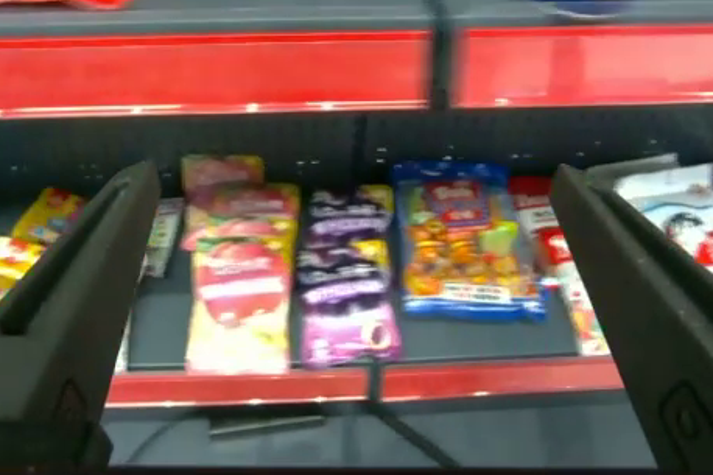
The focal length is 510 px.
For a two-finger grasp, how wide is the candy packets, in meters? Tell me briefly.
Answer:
Around 0.116 m across.
